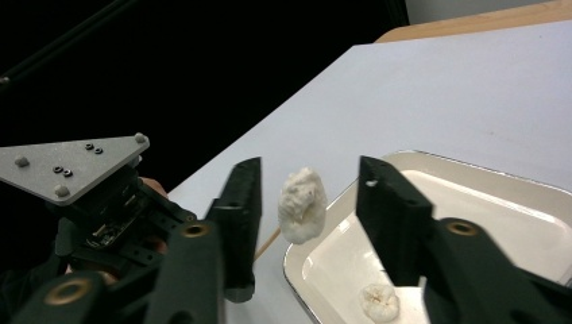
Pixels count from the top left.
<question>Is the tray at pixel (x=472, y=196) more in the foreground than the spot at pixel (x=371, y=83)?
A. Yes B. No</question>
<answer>A</answer>
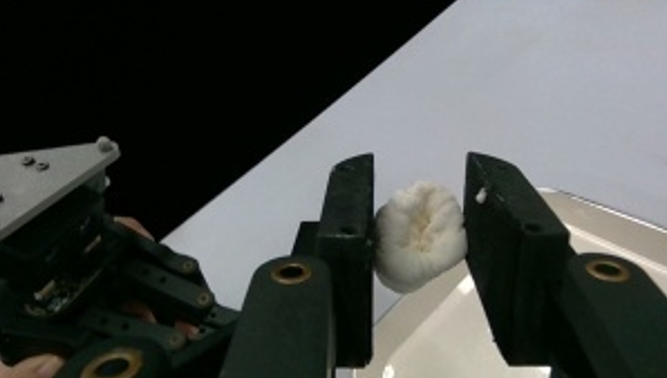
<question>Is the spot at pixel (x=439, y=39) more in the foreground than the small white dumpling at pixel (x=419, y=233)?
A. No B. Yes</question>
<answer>A</answer>
